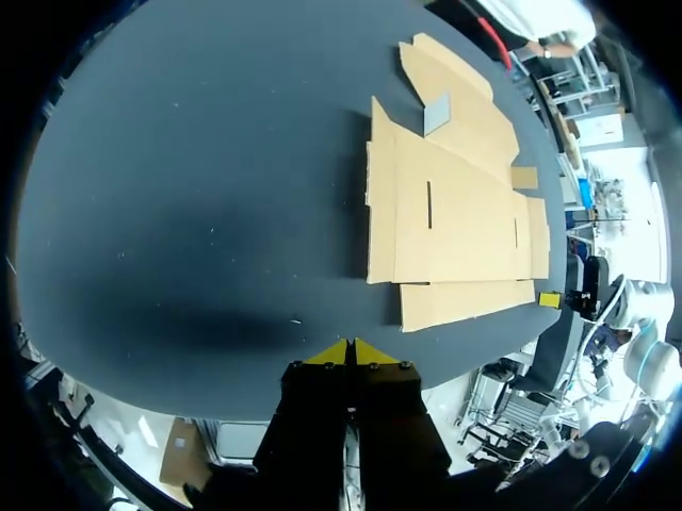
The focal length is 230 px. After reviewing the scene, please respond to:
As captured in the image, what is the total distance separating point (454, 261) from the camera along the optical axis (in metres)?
0.204

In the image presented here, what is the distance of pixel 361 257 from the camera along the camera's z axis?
6.33 inches

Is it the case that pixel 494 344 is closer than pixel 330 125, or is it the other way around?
pixel 330 125

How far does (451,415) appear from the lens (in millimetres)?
1370

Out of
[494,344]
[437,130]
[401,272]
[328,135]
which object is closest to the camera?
[328,135]

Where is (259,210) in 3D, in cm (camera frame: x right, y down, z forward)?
(-5.7, -3.3, 13.0)

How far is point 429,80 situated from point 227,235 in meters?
0.284

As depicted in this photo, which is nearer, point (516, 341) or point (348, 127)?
point (348, 127)

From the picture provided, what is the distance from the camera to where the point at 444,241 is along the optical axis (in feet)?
0.647

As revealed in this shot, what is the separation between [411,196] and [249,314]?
0.506 ft

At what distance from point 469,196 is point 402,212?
0.103 metres

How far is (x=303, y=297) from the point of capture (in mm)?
144

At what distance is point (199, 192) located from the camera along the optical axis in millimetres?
113

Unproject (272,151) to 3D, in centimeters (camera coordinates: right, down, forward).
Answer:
(-5.3, -7.5, 13.1)

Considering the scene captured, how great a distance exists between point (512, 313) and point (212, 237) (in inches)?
14.75

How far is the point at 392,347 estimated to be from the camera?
17.5cm

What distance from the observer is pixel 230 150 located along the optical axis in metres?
0.119
